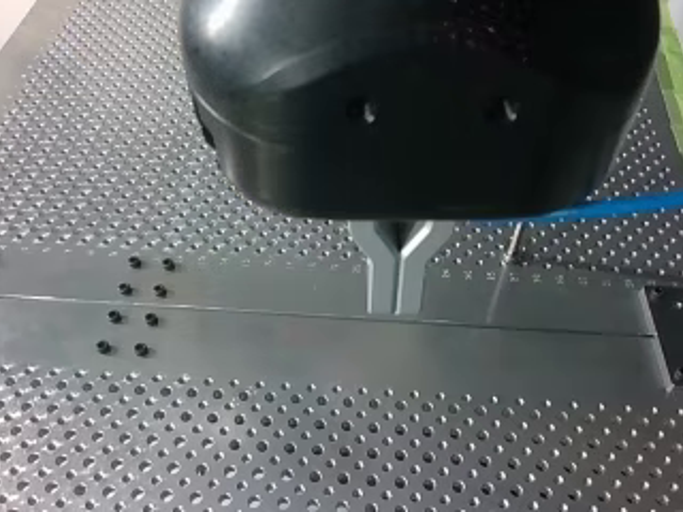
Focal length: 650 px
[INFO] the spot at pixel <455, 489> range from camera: 0.451 m
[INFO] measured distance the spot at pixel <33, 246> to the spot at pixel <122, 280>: 0.097 m
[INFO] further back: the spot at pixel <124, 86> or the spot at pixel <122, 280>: The spot at pixel <124, 86>
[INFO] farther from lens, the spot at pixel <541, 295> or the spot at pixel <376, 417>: The spot at pixel <541, 295>
